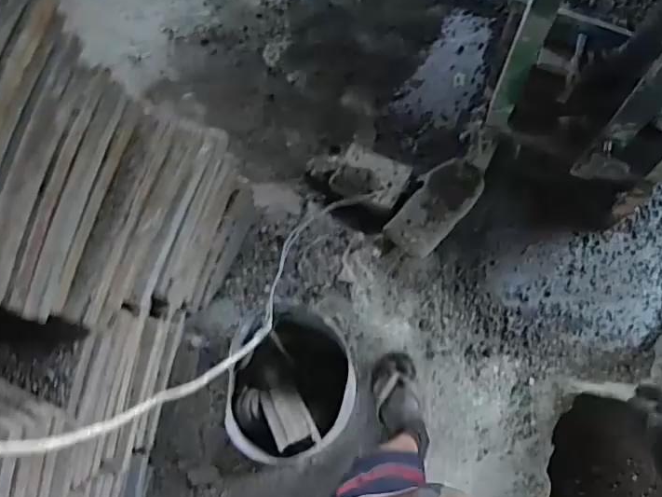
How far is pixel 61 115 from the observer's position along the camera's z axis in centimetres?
58.9

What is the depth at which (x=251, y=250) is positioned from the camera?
145.0cm

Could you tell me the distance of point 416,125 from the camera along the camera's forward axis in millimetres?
1661

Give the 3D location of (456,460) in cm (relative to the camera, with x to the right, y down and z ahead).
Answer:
(29.3, 50.5, 128.3)

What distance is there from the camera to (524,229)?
1513mm

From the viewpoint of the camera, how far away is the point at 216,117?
1.655m

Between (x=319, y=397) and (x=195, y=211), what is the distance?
1.507 ft

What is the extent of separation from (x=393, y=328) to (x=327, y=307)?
17.0 cm

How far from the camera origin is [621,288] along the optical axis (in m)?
1.425

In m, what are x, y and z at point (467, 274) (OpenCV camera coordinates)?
(0.361, 0.066, 1.492)

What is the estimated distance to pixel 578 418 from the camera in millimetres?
1664

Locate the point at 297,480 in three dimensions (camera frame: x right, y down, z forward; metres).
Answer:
(-0.094, 0.544, 1.291)

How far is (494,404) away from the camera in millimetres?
1374

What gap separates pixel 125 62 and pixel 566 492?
6.752 ft

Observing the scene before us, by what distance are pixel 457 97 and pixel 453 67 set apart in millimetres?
120

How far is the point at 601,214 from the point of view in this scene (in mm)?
1471
